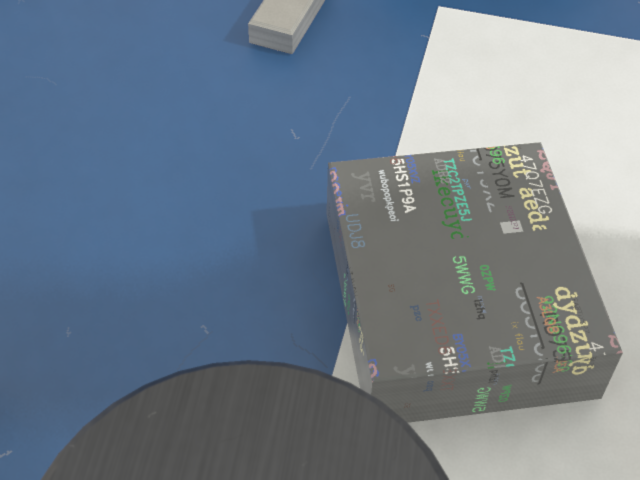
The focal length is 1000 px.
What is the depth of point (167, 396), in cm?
15.7
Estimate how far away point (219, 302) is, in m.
0.326
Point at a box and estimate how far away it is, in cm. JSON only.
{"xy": [466, 283], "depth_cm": 29.7}
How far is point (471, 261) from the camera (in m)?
0.302
